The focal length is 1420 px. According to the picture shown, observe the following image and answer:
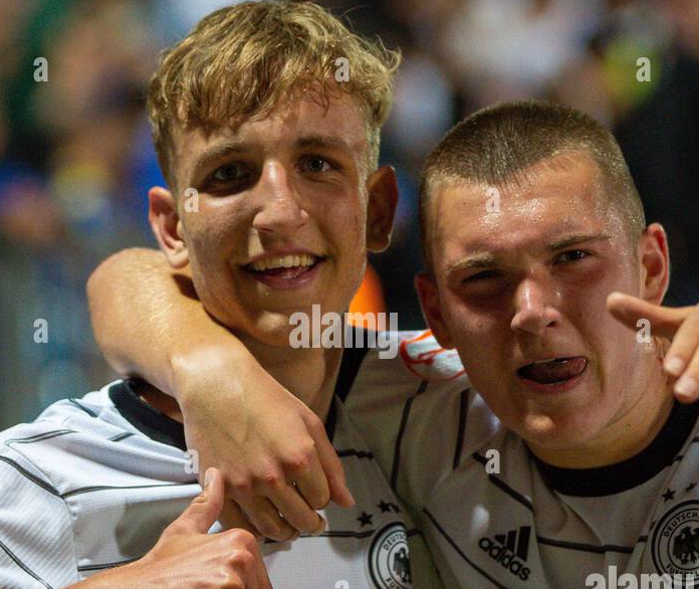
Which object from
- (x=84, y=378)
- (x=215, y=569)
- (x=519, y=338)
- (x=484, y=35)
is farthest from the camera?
(x=484, y=35)

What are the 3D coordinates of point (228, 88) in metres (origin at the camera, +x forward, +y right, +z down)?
(2.32, -0.20, -0.33)

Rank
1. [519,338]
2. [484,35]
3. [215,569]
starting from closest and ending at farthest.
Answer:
[215,569]
[519,338]
[484,35]

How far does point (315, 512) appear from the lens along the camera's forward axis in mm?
2094

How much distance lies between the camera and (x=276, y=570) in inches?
92.1

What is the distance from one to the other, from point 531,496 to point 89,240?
9.01ft

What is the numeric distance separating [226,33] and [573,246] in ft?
2.25

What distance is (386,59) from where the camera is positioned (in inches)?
108

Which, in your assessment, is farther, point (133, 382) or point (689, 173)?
point (689, 173)

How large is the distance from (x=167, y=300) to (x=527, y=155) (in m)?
0.66

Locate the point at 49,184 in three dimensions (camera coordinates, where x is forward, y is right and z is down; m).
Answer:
(4.97, -1.04, -0.38)

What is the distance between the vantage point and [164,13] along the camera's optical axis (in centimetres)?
561

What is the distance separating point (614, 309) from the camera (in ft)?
6.17

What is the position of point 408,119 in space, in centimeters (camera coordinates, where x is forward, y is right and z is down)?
(553, 23, -67)

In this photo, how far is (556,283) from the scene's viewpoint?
2.27m

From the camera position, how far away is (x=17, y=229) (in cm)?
475

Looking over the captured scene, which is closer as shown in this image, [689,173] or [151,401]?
[151,401]

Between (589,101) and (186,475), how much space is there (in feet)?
10.5

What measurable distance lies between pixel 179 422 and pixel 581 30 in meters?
3.54

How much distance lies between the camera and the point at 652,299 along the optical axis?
2.45m

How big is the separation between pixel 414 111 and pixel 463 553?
131 inches

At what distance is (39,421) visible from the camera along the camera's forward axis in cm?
245
